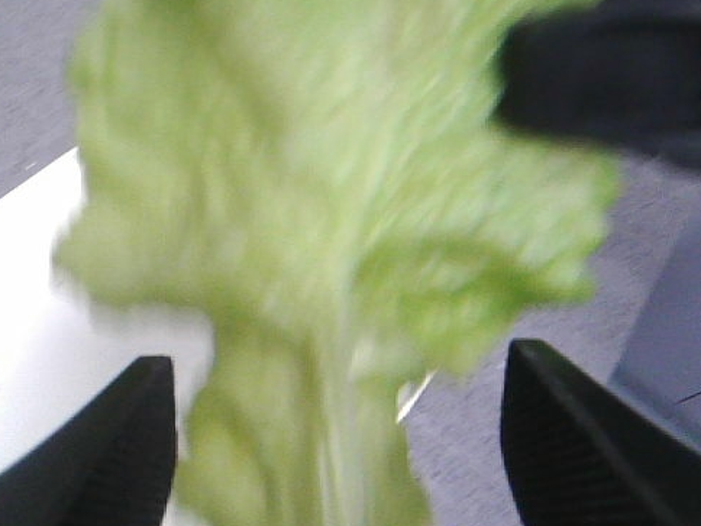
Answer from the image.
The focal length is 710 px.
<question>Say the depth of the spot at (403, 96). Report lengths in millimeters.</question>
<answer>~132 mm</answer>
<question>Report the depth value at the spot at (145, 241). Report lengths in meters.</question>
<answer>~0.130 m</answer>
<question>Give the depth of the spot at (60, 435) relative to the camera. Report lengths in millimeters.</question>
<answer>~89 mm</answer>
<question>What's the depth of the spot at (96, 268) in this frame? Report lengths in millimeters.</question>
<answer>~130 mm</answer>
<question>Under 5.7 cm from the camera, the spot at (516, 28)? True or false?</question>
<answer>false</answer>
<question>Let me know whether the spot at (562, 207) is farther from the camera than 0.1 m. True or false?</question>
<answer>true</answer>
